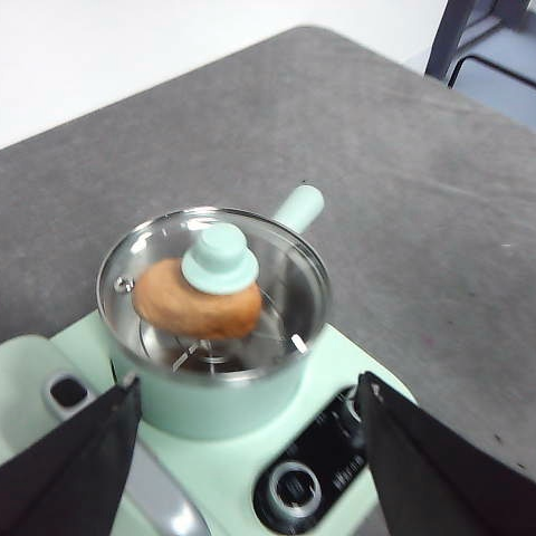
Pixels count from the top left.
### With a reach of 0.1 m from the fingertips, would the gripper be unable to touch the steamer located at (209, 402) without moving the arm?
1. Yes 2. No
1.

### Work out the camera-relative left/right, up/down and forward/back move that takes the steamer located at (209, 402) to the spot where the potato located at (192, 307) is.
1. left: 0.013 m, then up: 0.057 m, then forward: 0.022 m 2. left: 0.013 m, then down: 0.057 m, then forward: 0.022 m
1.

